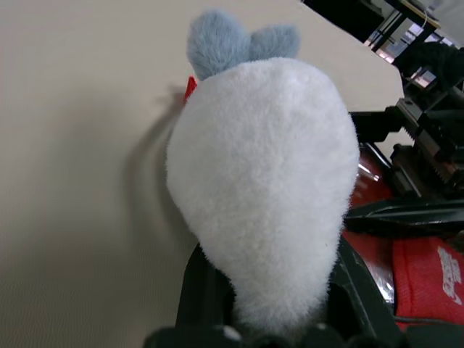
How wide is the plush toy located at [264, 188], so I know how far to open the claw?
0.045 m.
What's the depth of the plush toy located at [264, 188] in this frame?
0.057 m.
